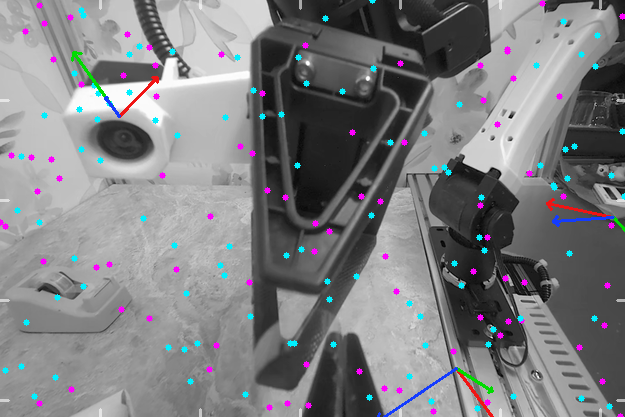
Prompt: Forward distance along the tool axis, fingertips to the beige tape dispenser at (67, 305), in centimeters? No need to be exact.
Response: 19 centimeters

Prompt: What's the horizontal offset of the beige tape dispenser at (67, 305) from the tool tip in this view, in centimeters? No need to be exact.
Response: 33 centimeters to the left

